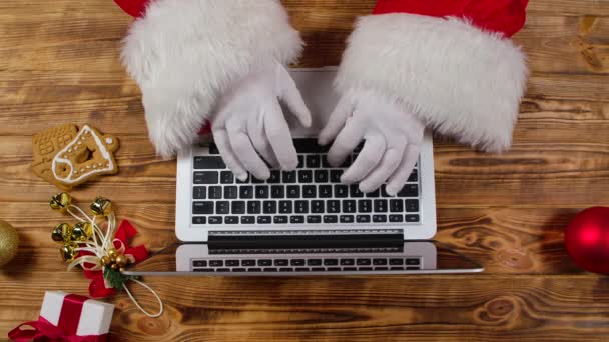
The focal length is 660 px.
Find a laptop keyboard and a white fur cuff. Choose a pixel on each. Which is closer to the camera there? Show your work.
Laptop keyboard: at (296, 195), depth ≈ 82.2 cm
White fur cuff: at (441, 74), depth ≈ 74.3 cm
Depths: 74.3 < 82.2
Closer to the camera: white fur cuff
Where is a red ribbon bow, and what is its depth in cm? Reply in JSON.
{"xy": [129, 251], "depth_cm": 83.3}
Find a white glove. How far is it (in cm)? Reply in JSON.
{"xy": [258, 123], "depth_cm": 78.1}
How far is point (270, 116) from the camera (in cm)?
77.2
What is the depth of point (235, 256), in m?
0.760
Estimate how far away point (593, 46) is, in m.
0.887
